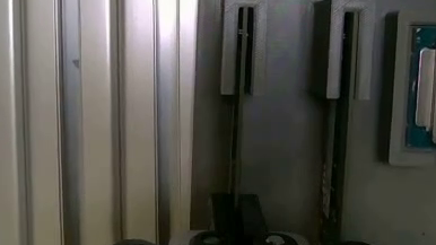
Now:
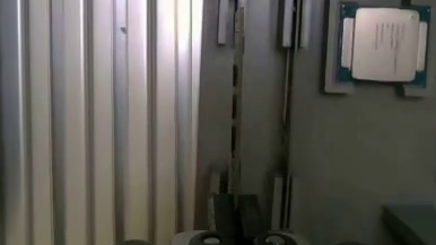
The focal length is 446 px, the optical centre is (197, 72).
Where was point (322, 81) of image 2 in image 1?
[383, 145]
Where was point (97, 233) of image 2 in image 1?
out of view
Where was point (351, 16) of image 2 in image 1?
[432, 46]
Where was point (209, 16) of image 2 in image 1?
[206, 44]
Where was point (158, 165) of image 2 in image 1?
out of view
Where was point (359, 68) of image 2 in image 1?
out of view
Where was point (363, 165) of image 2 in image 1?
out of view
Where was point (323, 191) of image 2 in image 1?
out of view
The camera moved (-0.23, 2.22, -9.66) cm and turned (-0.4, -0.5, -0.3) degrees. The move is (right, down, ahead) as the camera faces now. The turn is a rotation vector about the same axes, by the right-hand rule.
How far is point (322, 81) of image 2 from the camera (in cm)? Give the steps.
Match in image 1: (383, 145)
Lens distortion: small
With the camera's turn undone = (383, 145) rotated by (0.4, 0.5, 0.3) degrees = (387, 143)
Shift in x = 387 - 322 = 65 px
Pixels from centre = 387 - 197 = 190 px
Depth = (focal length * move right - pixels from centre * move ahead) / shift = (446 * (-0.23) - 190 * (-9.66)) / 65 = (-102.58 - (-1835.4)) / 65 = 1732.82 / 65 = 26.7 cm
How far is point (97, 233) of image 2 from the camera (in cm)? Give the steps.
Match in image 1: out of view, so can't triangulate
Depth: about 28.4 cm
